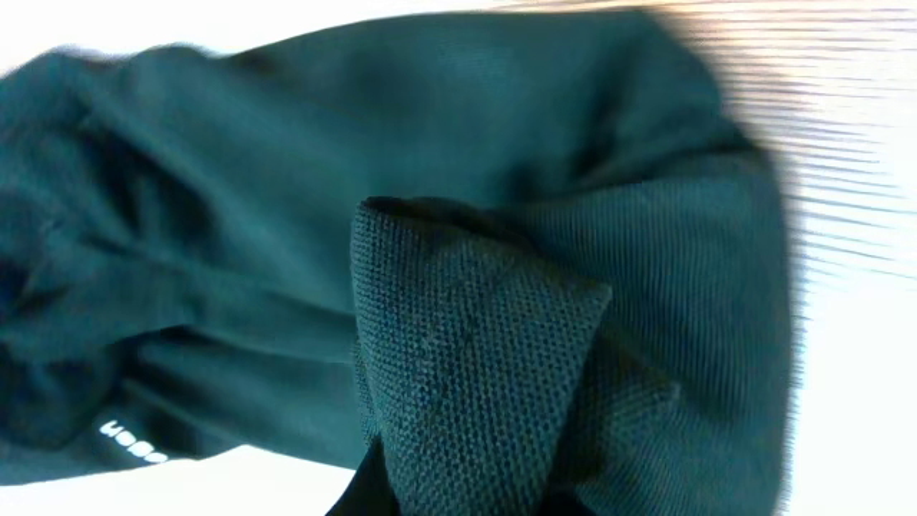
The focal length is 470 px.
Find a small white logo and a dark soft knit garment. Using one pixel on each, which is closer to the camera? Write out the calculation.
Small white logo: pixel (141, 449), depth ~ 22.1 cm
Dark soft knit garment: pixel (510, 291), depth ~ 7.0 cm
Depths: 7.0 < 22.1
Closer: dark soft knit garment
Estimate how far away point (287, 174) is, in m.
0.150
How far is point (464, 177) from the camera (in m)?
0.141
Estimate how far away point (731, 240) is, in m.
0.112
